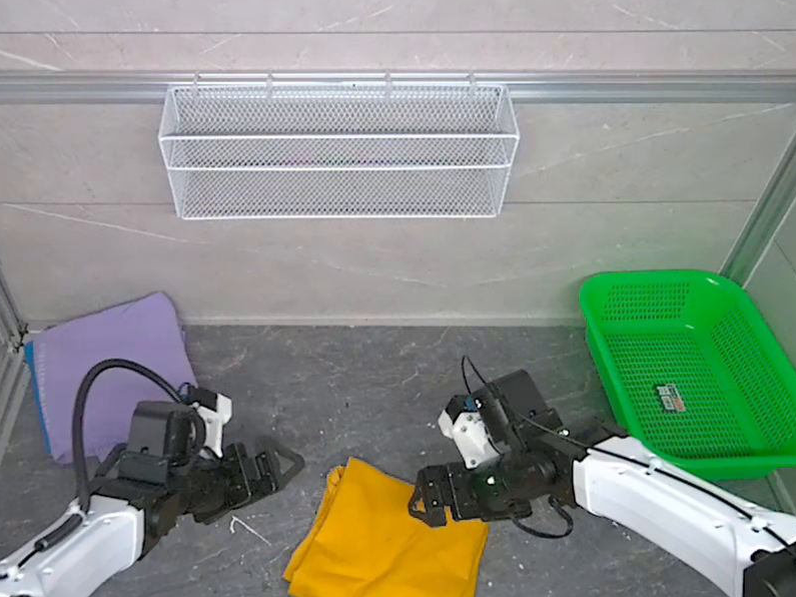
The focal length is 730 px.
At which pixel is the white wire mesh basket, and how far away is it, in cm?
(215, 166), 89.8 cm
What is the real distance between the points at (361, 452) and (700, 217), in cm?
62.7
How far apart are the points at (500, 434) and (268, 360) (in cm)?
52.9
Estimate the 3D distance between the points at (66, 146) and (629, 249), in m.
0.860
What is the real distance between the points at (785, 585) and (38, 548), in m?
0.503
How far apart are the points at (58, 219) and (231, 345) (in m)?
0.325
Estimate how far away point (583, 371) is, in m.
1.174
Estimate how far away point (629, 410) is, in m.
1.003
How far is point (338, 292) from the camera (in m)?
1.221
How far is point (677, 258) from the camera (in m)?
1.176
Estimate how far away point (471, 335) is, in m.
1.221
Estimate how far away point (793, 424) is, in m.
1.019
